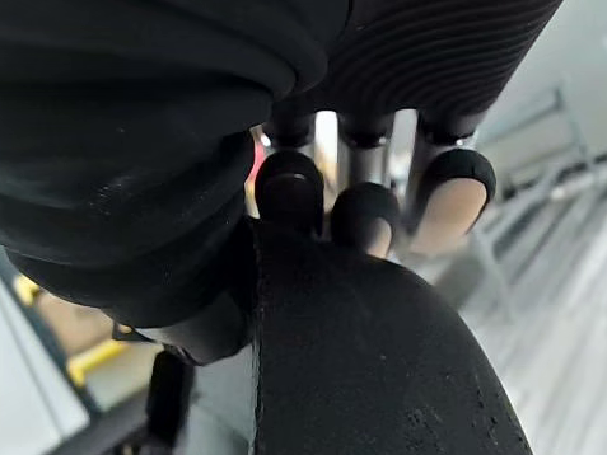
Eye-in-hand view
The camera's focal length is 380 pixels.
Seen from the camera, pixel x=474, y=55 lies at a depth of 3 in.
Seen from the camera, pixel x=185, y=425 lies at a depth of 4 in.
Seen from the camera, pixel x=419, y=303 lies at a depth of 3 in.
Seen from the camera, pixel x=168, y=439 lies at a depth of 4 in.
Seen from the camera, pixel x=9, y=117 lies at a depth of 2 in.
